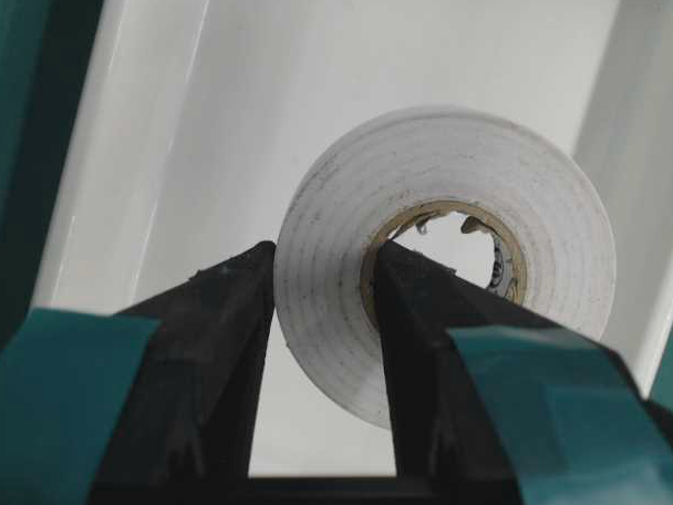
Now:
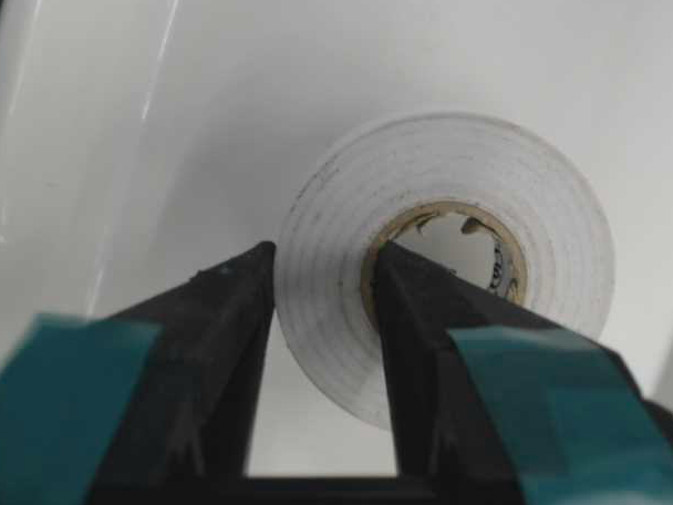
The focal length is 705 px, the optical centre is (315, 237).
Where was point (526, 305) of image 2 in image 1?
on the gripper
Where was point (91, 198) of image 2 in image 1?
[138, 201]
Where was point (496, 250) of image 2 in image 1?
moved
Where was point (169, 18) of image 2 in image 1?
[187, 82]
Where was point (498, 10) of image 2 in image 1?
[402, 72]
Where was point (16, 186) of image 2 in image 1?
[94, 193]
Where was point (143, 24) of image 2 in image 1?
[170, 87]
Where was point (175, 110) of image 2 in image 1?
[192, 141]
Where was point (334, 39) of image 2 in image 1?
[296, 93]
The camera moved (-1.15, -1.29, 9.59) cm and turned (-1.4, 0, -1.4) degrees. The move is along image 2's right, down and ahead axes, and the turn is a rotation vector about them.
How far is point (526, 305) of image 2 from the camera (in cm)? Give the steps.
Same point in image 1: it moves with the camera, so can't triangulate
Depth by eye: about 11.9 cm
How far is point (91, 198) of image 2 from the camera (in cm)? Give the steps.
Same point in image 1: (138, 201)
Lens distortion: small
With the camera's turn undone = (138, 201) rotated by (1.4, 0, 1.4) degrees = (139, 179)
Parallax in x = 139 - 91 = 48 px
Pixels from centre = 139 - 315 = -176 px
Depth = (focal length * move right - pixels from centre * move ahead) / parallax = (705 * (-1.15) - (-176) * 9.59) / 48 = (-810.75 - (-1687.84)) / 48 = 877.09 / 48 = 18.3 cm
